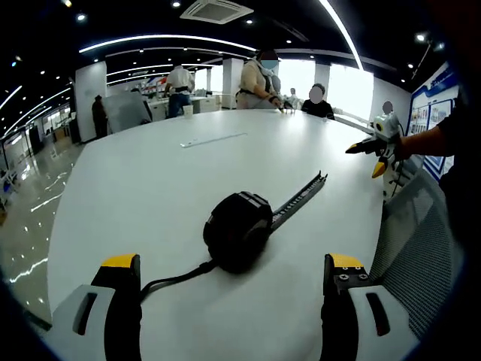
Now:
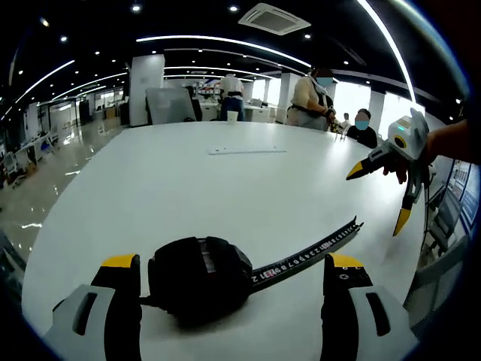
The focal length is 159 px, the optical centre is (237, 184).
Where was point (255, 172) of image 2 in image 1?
[229, 154]
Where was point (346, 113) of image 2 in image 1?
[292, 88]
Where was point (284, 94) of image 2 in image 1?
[228, 80]
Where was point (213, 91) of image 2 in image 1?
[155, 89]
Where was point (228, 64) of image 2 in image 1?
[169, 59]
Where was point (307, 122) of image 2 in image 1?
[257, 103]
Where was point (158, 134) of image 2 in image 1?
[123, 141]
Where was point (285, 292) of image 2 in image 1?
[291, 229]
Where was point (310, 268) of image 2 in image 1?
[300, 210]
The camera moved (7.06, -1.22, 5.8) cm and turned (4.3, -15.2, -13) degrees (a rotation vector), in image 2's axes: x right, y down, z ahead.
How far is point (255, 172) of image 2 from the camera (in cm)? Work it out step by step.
Match in image 1: (229, 154)
Lens distortion: small
Corrected for the turn = (229, 154) rotated by (-4.3, 15.2, 13) degrees = (277, 169)
Parallax in x = 277 - 255 = 22 px
Pixels from centre = 277 - 237 = 40 px
Depth = (focal length · move right - pixels from centre · move ahead) / parallax = (159 · 7.06 - 40 · 5.8) / 22 = (1122.54 - 232) / 22 = 890.54 / 22 = 40.5 cm
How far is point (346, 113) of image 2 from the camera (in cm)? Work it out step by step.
Match in image 1: (292, 88)
Lens distortion: too large to triangulate
Depth by eye ≈ 351.0 cm
